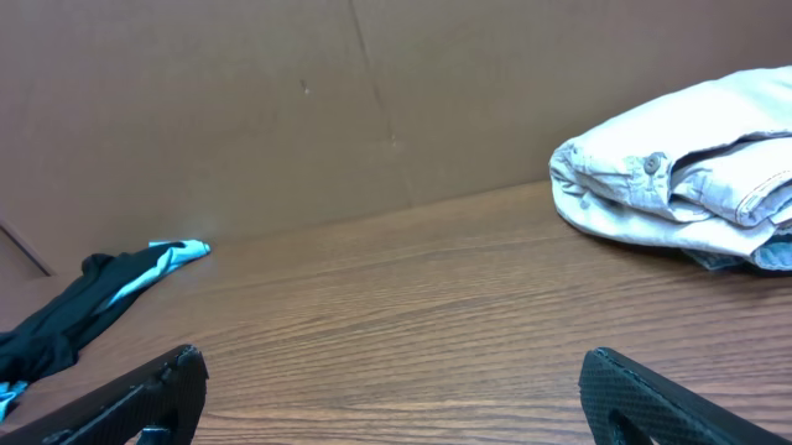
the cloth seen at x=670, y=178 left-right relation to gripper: right
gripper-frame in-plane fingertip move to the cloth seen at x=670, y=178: right 23.8cm, down 3.8cm
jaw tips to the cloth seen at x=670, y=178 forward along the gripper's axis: 25.7cm
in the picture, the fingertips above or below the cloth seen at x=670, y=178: below
